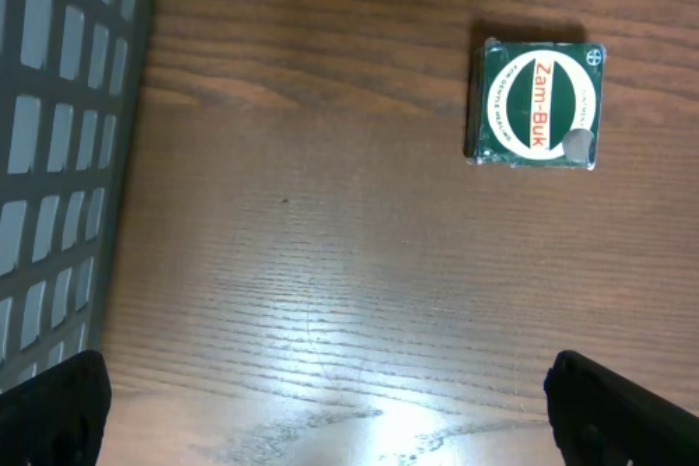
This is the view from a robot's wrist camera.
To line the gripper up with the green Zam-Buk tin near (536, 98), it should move 11.0 cm right and 2.5 cm up.
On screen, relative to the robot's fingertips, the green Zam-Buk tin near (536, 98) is higher.
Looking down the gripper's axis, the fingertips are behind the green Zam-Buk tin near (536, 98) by 16.6 cm.
